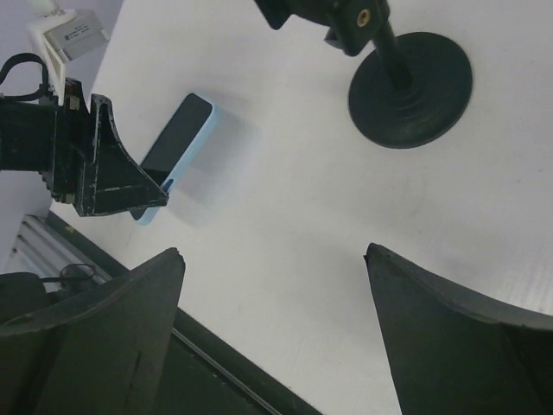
- Tell me the sideways distance I'd have to cover to line up with the phone at x=194, y=120. Round it.
- Should be 8 cm left.
- Tell me the along-axis distance from the gripper's tips to the phone at x=194, y=120. Round it.
- Roughly 21 cm.
